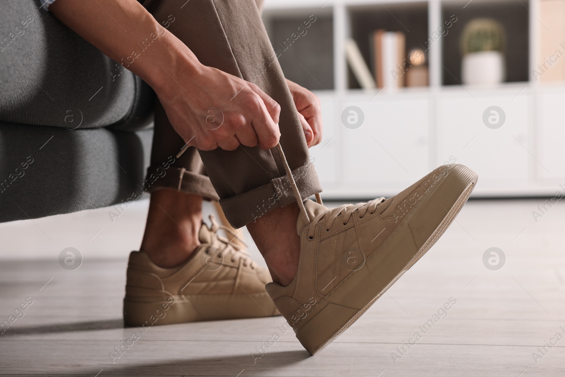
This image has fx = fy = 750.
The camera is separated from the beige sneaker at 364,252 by 84.4 cm.
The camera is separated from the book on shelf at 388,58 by 306.0 cm.
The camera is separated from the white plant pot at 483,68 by 297.3 cm.
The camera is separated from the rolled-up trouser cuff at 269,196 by 86.6 cm.
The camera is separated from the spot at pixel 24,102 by 86.8 cm.
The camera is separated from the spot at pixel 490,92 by 290.7 cm.
